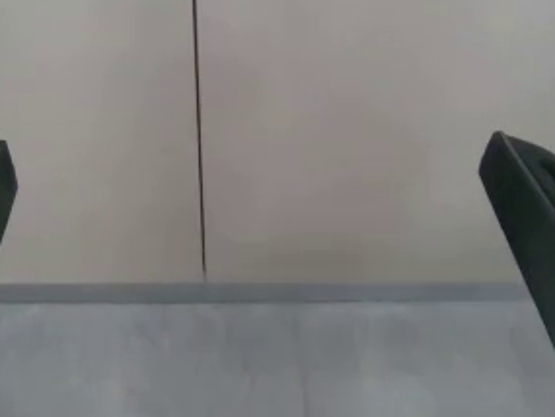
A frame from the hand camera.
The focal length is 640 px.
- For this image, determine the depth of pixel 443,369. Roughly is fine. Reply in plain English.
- Pixel 443,369 sits 0.90 meters from the camera.
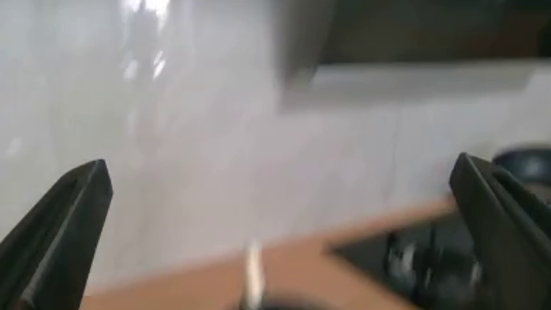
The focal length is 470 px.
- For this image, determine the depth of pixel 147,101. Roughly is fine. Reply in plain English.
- Pixel 147,101 sits 0.82 meters from the camera.
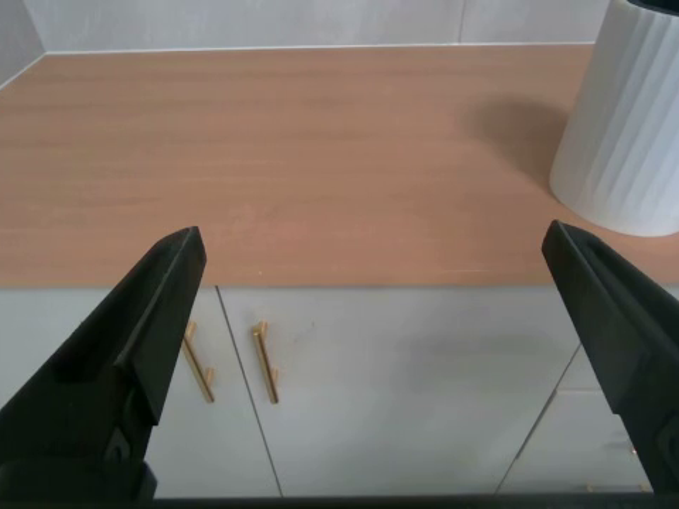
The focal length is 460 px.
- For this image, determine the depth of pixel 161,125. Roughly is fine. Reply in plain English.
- Pixel 161,125 sits 0.66 meters from the camera.
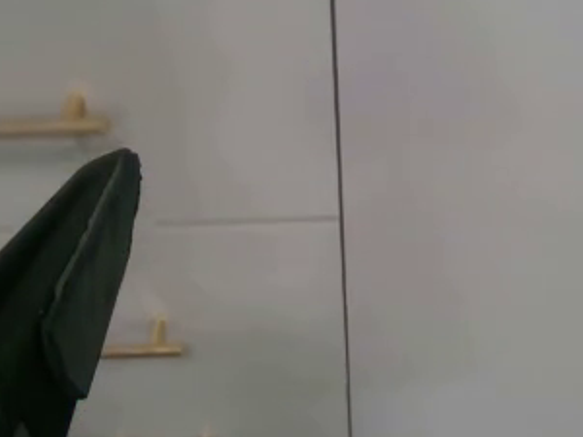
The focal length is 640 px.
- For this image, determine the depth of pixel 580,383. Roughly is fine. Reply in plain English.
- Pixel 580,383 sits 0.68 meters from the camera.
